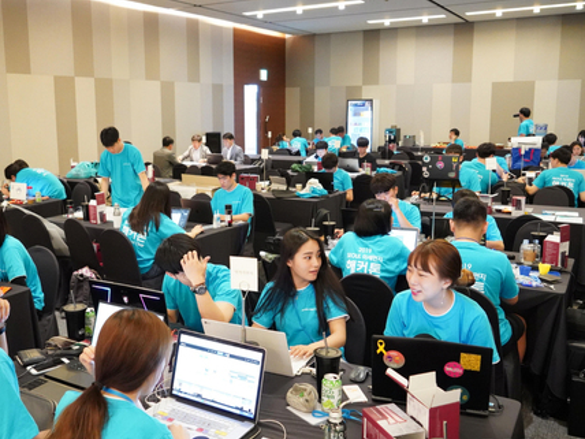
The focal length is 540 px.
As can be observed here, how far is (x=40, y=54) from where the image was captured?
29.3 ft

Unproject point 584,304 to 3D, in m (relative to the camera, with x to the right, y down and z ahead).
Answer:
(2.08, 0.60, 4.11)

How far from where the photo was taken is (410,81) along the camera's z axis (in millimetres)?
15086

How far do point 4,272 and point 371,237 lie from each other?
7.99 ft

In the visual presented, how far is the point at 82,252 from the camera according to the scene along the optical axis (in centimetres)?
468

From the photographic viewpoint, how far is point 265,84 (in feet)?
50.3

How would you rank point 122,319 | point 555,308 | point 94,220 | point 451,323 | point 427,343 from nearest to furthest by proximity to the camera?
point 122,319
point 427,343
point 451,323
point 555,308
point 94,220

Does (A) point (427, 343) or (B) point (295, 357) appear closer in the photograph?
(A) point (427, 343)

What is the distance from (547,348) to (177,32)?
409 inches

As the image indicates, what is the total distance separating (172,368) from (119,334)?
77 centimetres

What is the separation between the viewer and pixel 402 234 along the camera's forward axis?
4.19 meters

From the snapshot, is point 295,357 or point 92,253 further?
point 92,253

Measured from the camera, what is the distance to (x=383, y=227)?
3.64 metres

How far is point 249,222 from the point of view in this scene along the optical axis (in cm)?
593

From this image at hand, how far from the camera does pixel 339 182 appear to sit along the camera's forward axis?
25.7 ft

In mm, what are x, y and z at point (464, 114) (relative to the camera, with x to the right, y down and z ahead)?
(4491, -2788, 14647)

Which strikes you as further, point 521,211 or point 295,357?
point 521,211

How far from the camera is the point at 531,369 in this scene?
12.1 feet

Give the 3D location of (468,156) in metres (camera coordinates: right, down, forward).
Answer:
(3.60, -1.31, 11.51)

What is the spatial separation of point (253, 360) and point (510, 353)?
6.35 ft

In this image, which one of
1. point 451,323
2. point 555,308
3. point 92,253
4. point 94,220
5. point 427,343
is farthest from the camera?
point 94,220

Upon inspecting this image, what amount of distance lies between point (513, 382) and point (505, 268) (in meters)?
0.63

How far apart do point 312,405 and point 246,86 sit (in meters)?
13.1
